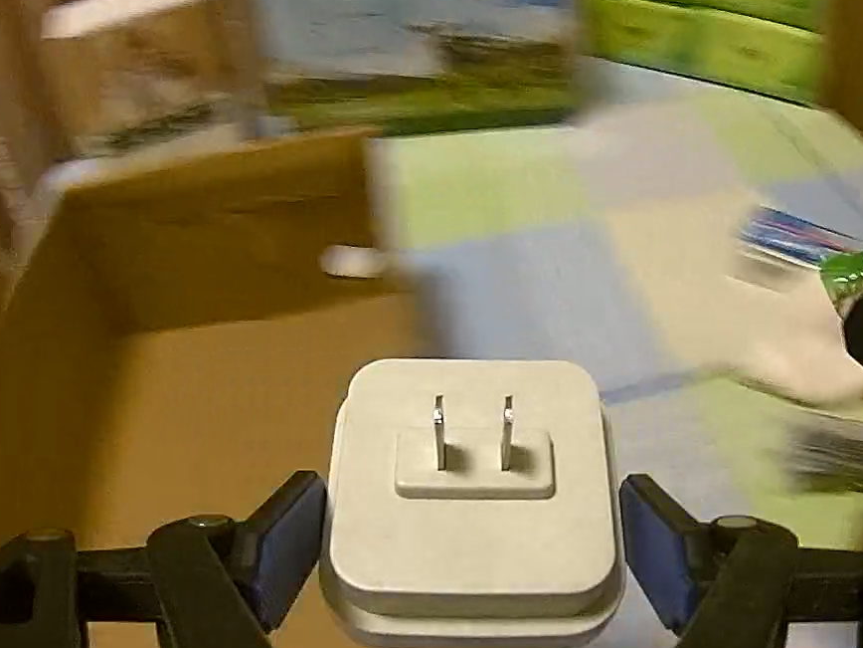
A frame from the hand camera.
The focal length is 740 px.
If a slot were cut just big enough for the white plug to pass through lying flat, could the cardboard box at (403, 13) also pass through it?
no
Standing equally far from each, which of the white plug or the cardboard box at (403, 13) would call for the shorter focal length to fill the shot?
the cardboard box
